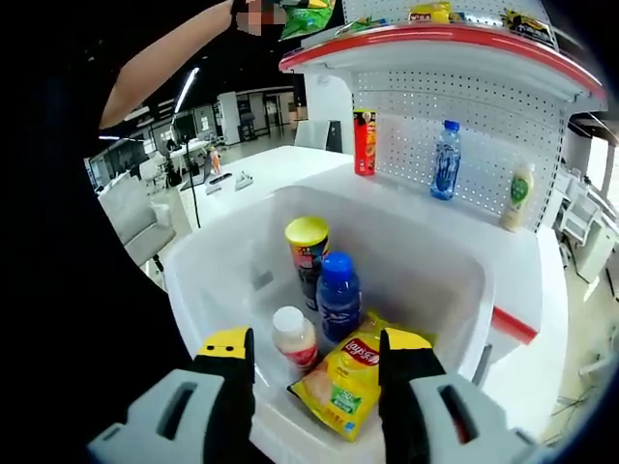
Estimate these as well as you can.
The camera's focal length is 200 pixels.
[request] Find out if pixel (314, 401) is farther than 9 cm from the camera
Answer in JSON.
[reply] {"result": true}
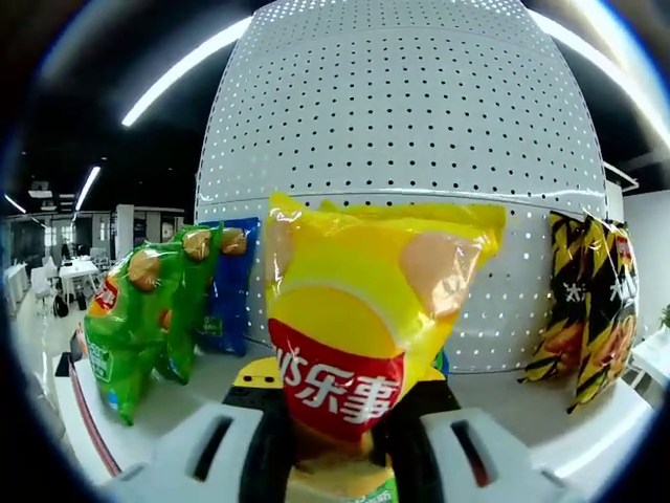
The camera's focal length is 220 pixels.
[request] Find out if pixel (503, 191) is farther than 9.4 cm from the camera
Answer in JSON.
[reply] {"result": true}
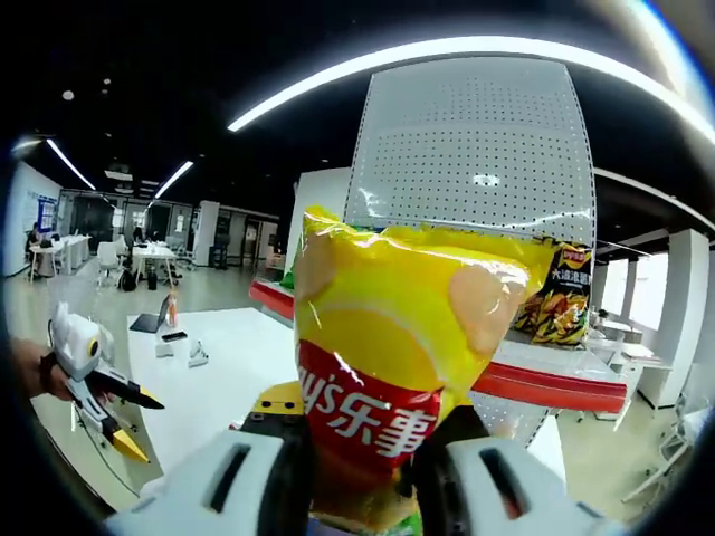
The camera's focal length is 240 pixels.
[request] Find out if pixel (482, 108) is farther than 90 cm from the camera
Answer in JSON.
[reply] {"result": false}
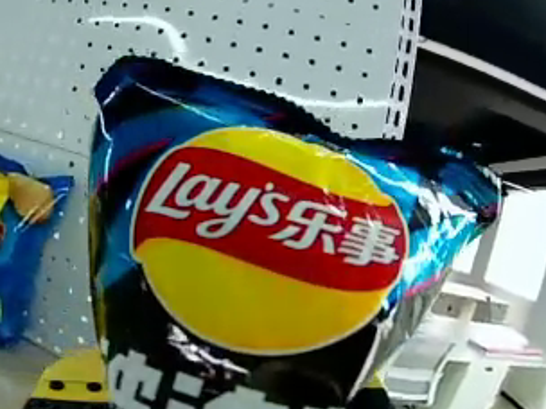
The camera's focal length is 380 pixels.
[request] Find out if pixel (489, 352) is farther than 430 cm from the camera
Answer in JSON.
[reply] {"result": false}
